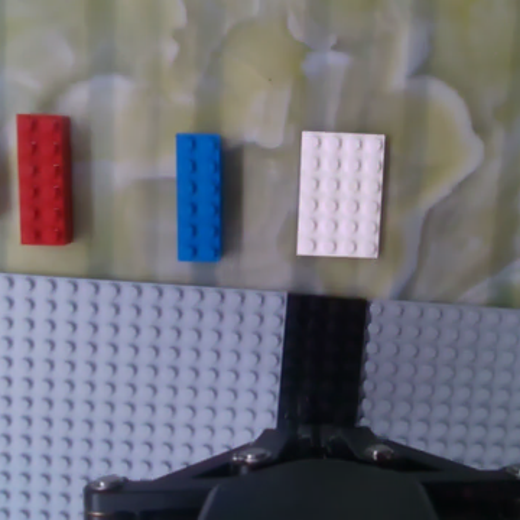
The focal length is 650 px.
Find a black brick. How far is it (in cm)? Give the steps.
Pixel: (325, 354)
Edges: (281, 362), (363, 369)
Span in pixels = sqrt((363 - 281)^2 + (369 - 362)^2) = 82 px
Actual span: about 3.3 cm
Depth = focal length * actual span / span in pixels = 650 * 3.3 / 82 = 26.2 cm
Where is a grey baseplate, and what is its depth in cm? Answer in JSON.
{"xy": [52, 377], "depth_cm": 26.0}
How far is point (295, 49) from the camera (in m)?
0.248
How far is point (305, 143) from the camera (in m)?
0.250
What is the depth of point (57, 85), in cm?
24.5
